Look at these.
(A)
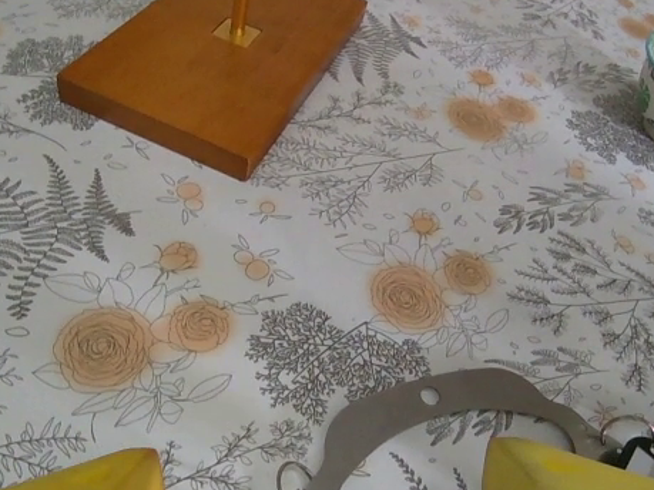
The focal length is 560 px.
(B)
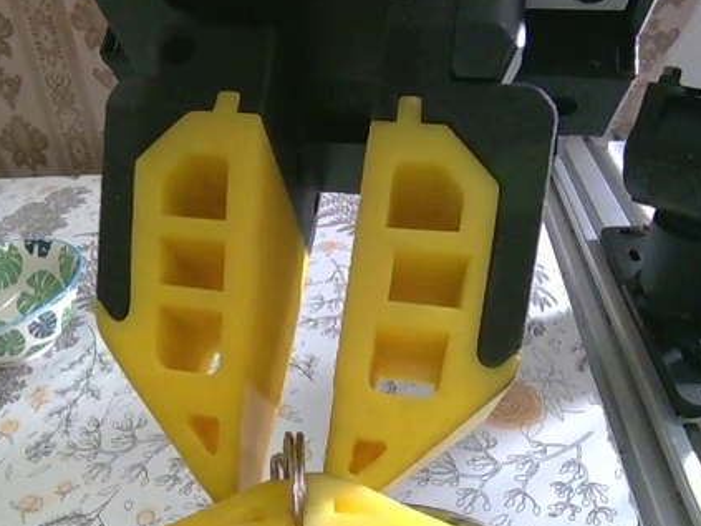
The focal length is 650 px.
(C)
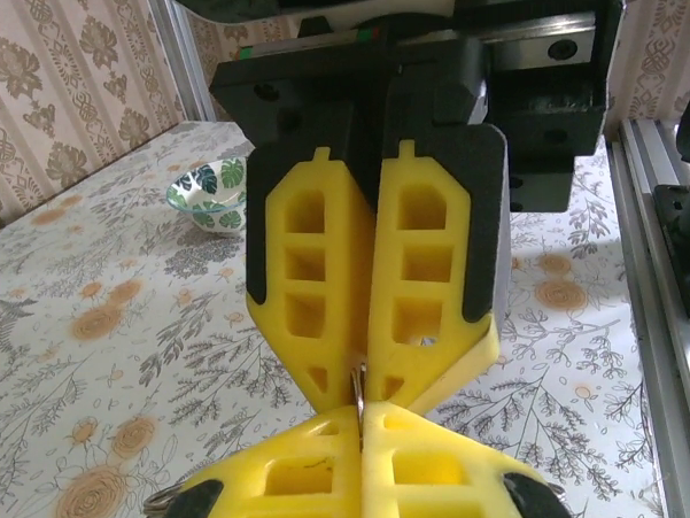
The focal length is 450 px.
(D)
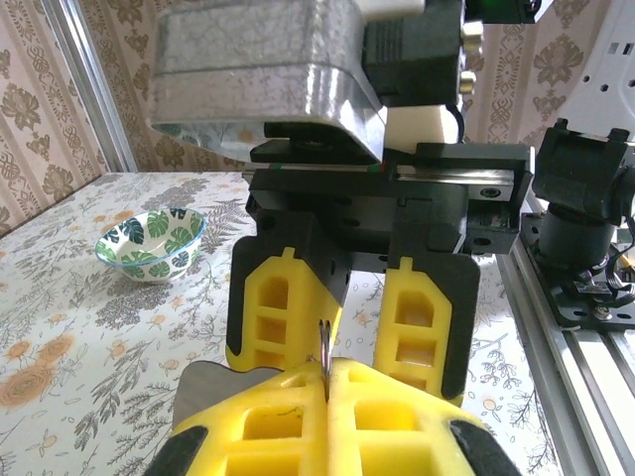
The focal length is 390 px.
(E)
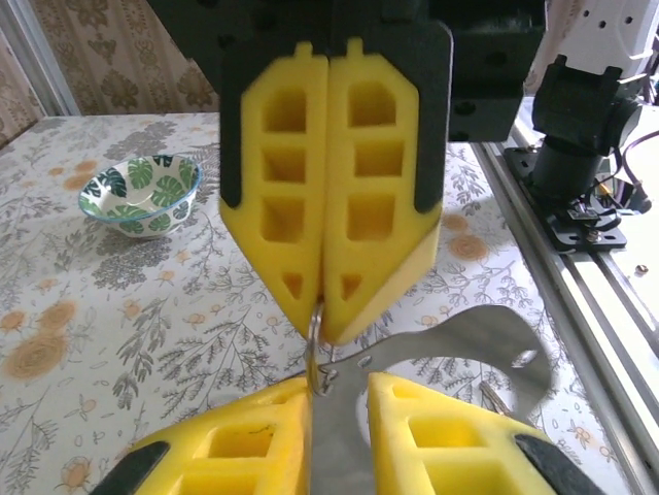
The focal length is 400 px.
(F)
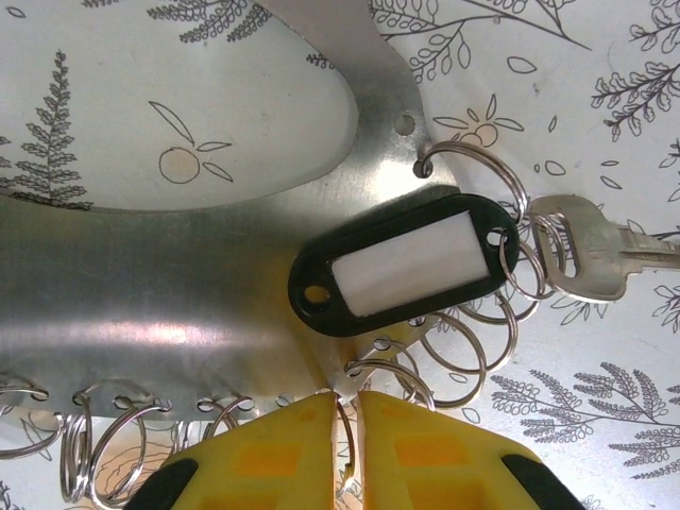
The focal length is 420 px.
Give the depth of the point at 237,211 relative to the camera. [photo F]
9.1 cm

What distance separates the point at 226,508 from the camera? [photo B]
8.0 cm

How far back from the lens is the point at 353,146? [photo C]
10.7 cm

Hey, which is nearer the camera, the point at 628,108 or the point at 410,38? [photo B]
the point at 410,38

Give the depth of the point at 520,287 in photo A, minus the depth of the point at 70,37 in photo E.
-35.3 cm

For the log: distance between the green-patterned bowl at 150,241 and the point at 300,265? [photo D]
42.5 cm

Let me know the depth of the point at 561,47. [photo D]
55.9 cm

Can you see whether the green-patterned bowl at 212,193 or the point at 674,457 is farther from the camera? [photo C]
the green-patterned bowl at 212,193

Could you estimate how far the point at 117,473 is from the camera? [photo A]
7.9 cm

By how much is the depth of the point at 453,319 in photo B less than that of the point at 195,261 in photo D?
39.1 cm

